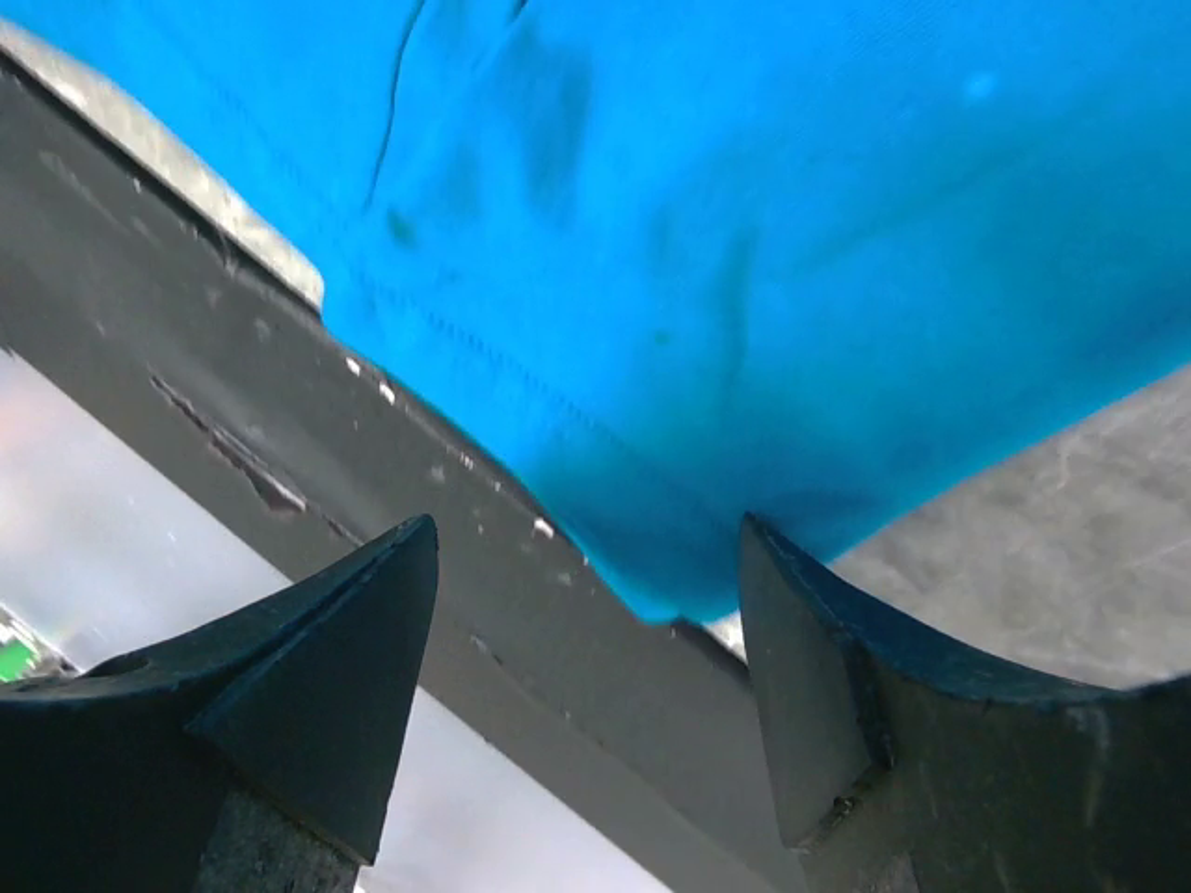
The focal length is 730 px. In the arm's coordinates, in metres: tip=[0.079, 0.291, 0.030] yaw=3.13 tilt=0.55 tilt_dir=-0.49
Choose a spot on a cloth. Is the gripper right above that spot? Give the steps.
Cloth: pixel (788, 261)
Where the gripper would land: (615, 496)
Gap right in the picture ~ 0.029 m
Gap up in the picture ~ 0.058 m
Picture right, in the arm's axes = (cos(yaw), sin(yaw)) = (cos(3.13), sin(3.13)) = (-1.000, 0.012)
Picture up, in the arm's axes = (-sin(yaw), cos(yaw)) = (-0.012, -1.000)
Move = gap right * picture right + gap up * picture up = 0.029 * (-1.000, 0.012) + 0.058 * (-0.012, -1.000) = (-0.030, -0.058) m
Target = tip + move = (0.079, 0.291) + (-0.030, -0.058) = (0.049, 0.233) m
Distance to move = sqrt((-0.030)**2 + (-0.058)**2) = 0.065 m
Lined up (within 0.02 m)? 0.065 >= 0.02, so no
